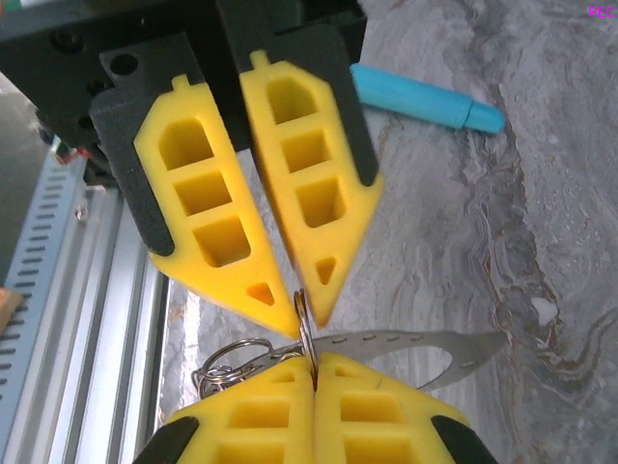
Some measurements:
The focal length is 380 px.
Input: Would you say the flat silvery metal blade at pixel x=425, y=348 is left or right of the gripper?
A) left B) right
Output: B
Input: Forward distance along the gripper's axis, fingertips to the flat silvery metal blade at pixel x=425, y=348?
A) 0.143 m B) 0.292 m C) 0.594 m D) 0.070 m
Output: A
